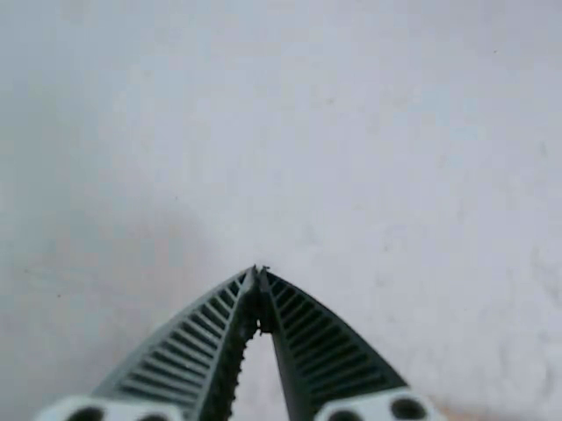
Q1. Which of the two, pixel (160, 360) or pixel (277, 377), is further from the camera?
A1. pixel (277, 377)

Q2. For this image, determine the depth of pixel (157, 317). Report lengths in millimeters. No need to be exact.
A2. 169

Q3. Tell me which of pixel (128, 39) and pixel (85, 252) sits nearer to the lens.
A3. pixel (85, 252)

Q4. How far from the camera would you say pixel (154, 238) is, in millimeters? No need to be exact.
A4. 181

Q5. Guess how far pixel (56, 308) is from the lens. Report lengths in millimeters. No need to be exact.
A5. 167

